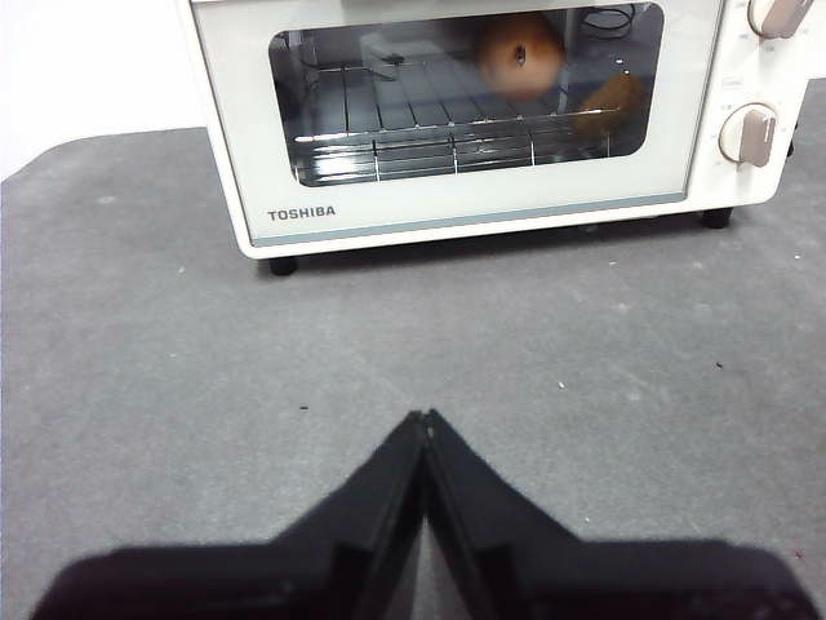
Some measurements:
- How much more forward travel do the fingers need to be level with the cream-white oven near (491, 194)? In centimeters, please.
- Around 27.8cm to go.
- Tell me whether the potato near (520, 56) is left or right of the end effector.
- I'm going with right.
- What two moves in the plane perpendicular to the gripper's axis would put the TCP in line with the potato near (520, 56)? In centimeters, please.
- You'd move 5.6cm to the right and 9.0cm up.
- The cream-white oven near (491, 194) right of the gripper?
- Yes.
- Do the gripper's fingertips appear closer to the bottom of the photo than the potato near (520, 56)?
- Yes.
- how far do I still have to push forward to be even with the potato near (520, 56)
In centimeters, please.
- 26.5cm or so.
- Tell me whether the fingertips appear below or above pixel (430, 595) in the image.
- The fingertips appear above pixel (430, 595) in the image.
